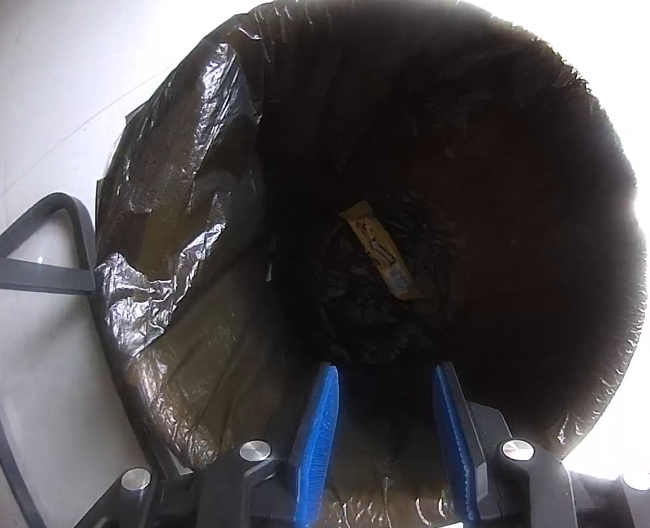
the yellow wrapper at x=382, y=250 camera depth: 41.7 cm
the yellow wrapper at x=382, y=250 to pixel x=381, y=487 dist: 28.2 cm
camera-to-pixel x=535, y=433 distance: 15.2 cm
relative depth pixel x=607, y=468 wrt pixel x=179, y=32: -17.3 cm
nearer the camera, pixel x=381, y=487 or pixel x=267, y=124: pixel x=381, y=487
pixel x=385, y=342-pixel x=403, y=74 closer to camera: pixel x=403, y=74
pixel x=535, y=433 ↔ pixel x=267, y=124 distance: 21.5 cm
